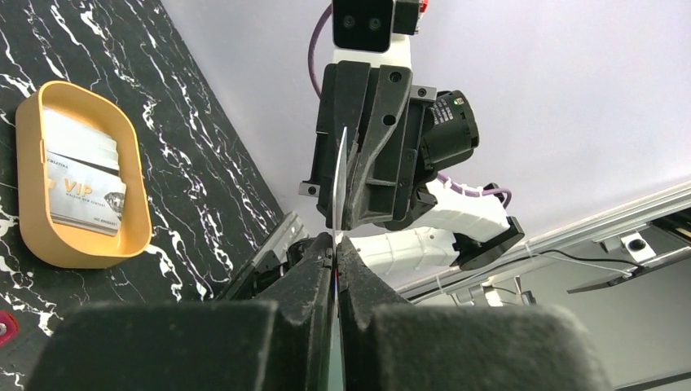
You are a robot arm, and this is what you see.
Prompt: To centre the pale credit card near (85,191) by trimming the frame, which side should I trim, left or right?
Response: right

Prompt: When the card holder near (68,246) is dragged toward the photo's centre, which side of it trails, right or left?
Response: left

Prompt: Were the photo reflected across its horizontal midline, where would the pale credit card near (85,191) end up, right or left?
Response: left

